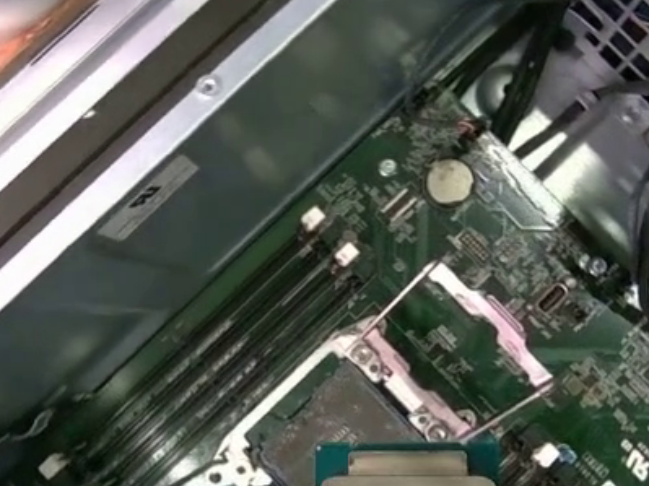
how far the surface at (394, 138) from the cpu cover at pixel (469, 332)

9 cm

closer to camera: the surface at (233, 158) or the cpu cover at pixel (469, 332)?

the surface at (233, 158)

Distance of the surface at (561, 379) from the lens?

27 cm

